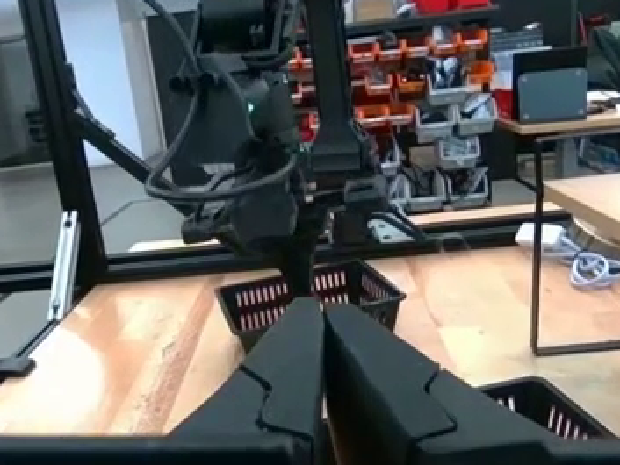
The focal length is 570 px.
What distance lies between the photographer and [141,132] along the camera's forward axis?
4.531m

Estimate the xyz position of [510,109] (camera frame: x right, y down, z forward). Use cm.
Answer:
(77.5, -48.1, 227.9)

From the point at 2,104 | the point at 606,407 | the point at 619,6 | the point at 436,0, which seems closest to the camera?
the point at 606,407

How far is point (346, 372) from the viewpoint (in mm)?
83

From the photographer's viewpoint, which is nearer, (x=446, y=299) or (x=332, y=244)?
(x=446, y=299)

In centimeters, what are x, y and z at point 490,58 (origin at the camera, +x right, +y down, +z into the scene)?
(69.0, -67.0, 223.5)

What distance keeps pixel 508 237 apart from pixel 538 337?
10.70 inches

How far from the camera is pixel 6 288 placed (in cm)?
77.2

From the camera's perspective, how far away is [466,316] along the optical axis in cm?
56.7

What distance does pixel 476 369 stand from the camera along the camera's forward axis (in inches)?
18.73

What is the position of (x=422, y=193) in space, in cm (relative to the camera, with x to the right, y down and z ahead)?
(44.3, -15.5, 231.9)

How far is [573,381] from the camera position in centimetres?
44.6

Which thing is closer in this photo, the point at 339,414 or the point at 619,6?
the point at 339,414

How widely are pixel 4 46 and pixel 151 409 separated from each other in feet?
15.469

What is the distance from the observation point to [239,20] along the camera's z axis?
0.415m

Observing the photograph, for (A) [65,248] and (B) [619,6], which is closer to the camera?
(A) [65,248]

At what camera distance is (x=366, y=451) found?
7.5cm

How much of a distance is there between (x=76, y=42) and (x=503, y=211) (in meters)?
4.414

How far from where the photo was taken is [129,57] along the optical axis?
441.6 cm

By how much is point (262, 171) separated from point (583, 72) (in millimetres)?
2057

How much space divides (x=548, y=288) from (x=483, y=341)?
136 mm

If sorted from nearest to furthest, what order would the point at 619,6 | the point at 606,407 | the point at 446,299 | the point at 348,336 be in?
the point at 348,336
the point at 606,407
the point at 446,299
the point at 619,6
